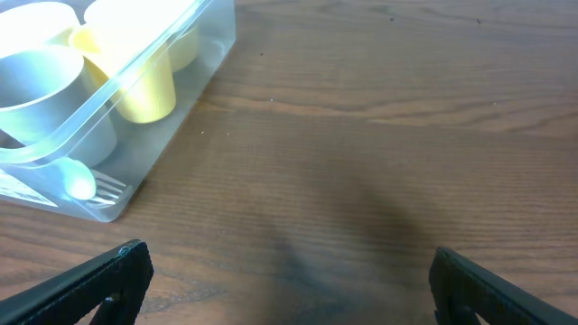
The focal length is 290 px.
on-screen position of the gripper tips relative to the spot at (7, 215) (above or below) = below
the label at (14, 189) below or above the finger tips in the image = above
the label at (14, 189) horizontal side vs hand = left
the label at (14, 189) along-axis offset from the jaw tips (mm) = 109
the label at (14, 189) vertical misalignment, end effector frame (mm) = down: 34
